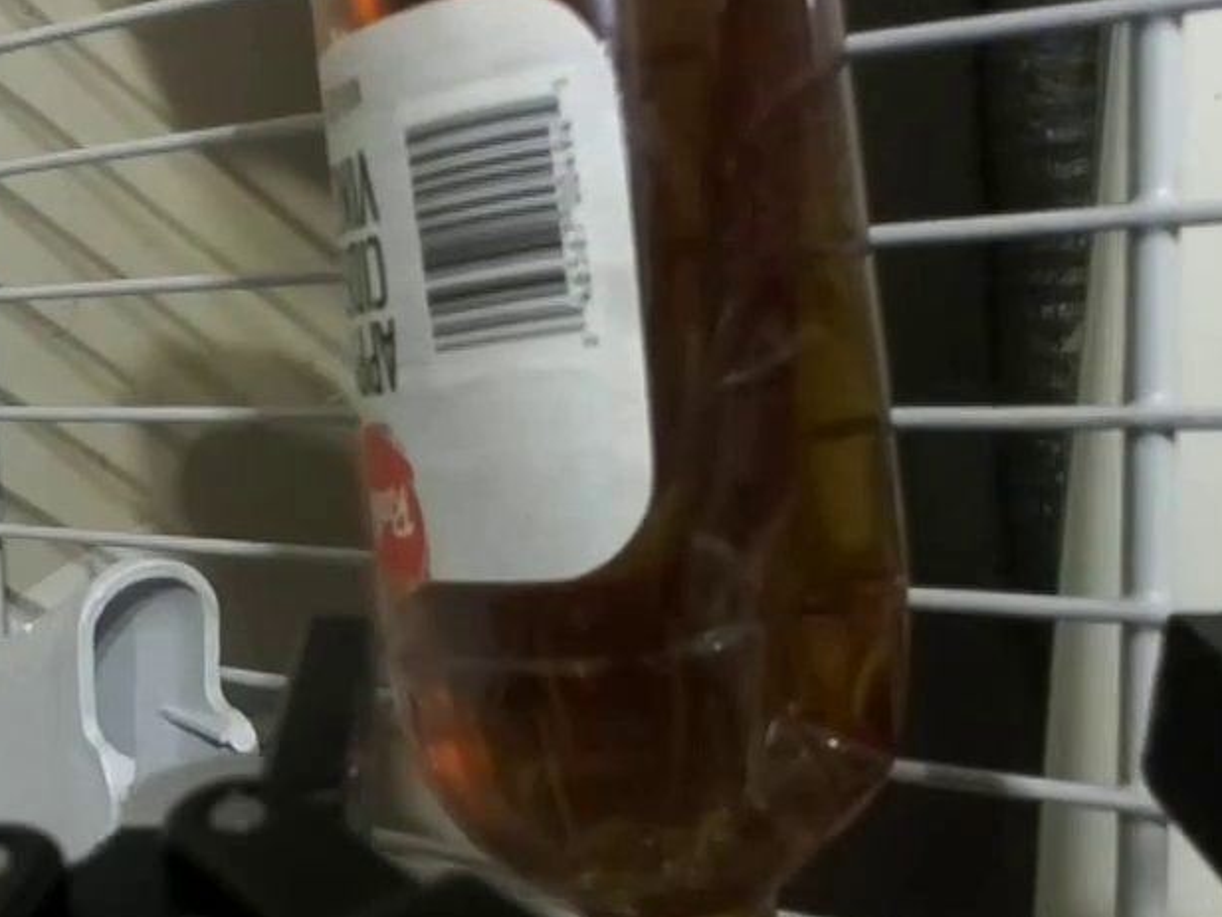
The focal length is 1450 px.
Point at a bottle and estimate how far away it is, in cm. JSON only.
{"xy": [630, 478], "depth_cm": 15.5}
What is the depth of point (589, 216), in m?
0.154
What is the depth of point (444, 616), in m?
0.169
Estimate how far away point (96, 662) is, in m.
0.265
